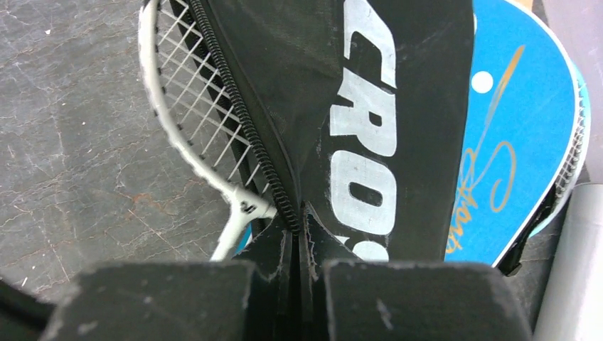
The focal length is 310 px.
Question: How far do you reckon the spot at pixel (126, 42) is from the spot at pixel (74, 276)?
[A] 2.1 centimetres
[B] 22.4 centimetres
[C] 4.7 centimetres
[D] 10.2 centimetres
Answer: [B] 22.4 centimetres

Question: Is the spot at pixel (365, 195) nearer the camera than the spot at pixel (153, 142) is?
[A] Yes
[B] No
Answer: [A] Yes

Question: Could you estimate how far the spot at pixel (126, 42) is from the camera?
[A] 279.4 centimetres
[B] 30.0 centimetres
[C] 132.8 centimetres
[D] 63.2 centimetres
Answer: [B] 30.0 centimetres

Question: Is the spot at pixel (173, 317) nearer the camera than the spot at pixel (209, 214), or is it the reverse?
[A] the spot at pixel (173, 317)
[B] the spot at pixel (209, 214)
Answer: [A] the spot at pixel (173, 317)

